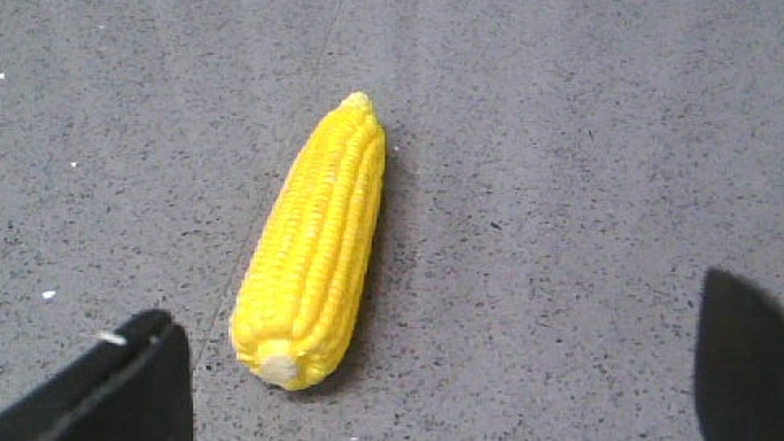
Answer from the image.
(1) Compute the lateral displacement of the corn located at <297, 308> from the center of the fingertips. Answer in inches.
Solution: About 2.2 inches left.
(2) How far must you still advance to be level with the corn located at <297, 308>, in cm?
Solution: 16.5 centimetres along the approach axis.
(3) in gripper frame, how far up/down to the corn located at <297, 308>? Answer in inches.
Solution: You'd move 3.7 inches down.
